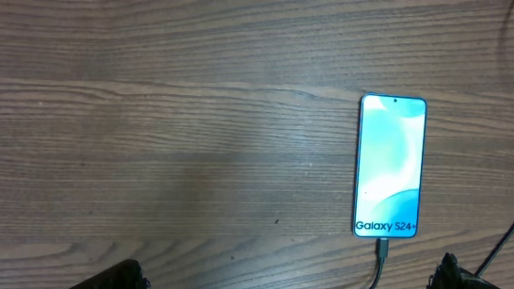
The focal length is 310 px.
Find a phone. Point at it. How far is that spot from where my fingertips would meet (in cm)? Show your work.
Where the fingertips would meet: at (290, 278), depth: about 9.5 cm
Phone: at (392, 114), depth: about 33.4 cm
Forward = object depth - fingertip depth = 33.4 - 9.5 = 23.9 cm
Right of the fingertips: about 10.8 cm
Down from the fingertips: about -9.4 cm
Total distance = sqrt(forward^2 + right^2 + down^2) = sqrt(23.9^2 + 10.8^2 + (-9.4)^2) = 27.9 cm
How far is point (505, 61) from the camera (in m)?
0.36
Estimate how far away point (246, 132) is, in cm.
32.3
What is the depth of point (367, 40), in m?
0.33
